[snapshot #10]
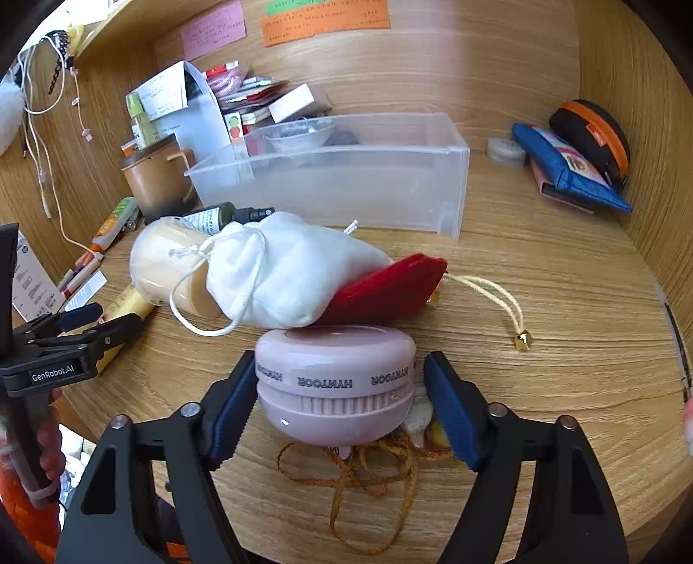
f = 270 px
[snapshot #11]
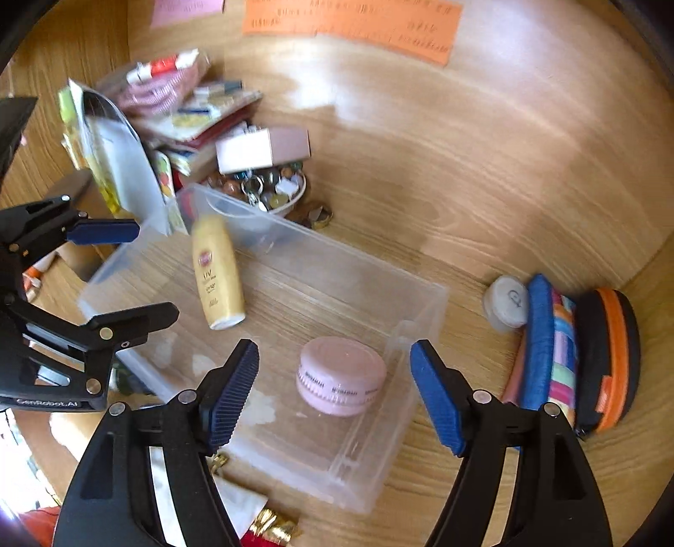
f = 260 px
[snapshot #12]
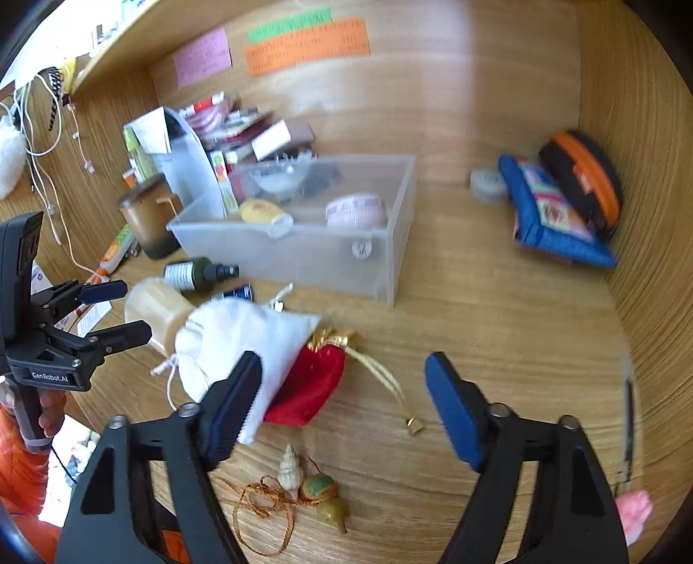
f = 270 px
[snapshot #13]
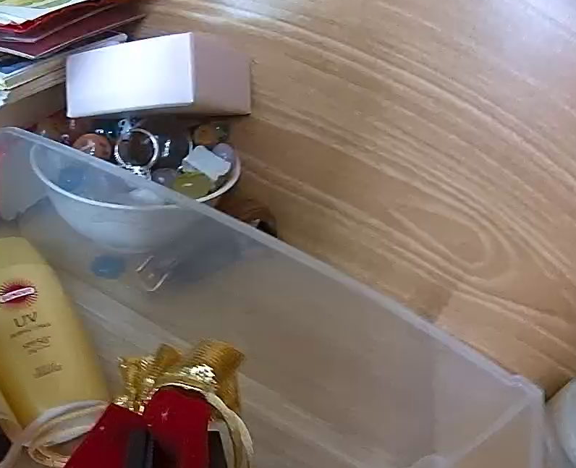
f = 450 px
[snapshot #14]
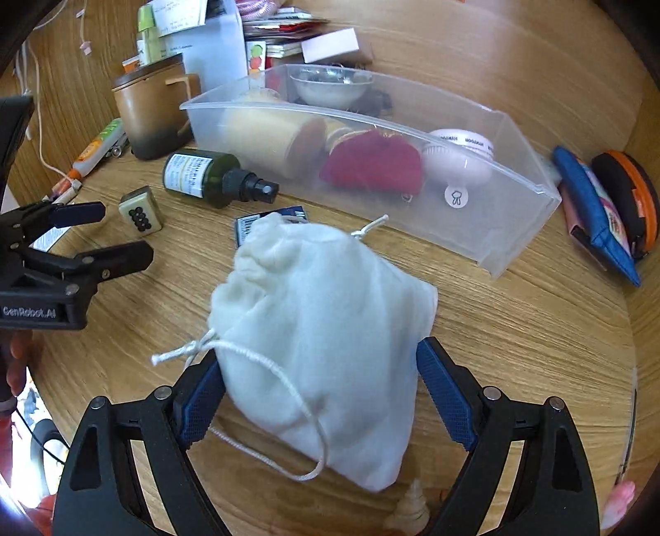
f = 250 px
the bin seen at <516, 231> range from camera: 4.7 in
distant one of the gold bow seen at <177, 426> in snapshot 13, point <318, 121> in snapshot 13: Point <318, 121> in snapshot 13
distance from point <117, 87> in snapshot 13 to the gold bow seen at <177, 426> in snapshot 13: 6.2 in
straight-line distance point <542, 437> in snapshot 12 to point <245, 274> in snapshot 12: 11.3 in
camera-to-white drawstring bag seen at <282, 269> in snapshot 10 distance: 3.7 in
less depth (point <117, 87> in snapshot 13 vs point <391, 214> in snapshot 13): Point <117, 87> in snapshot 13
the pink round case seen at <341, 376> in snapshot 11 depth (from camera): 6.3 in
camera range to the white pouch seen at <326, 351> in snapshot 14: 3.1 in
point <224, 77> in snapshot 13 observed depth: 8.4 in
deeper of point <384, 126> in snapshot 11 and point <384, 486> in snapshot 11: Point <384, 126> in snapshot 11
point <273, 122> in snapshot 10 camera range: 13.8 in
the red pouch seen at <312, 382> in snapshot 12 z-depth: 6.3 in
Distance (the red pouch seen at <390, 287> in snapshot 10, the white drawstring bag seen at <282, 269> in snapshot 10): 1.7 in
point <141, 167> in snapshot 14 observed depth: 8.6 in
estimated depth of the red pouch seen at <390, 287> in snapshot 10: 4.1 in
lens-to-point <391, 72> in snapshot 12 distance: 11.2 in
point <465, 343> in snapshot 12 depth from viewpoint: 7.6 in
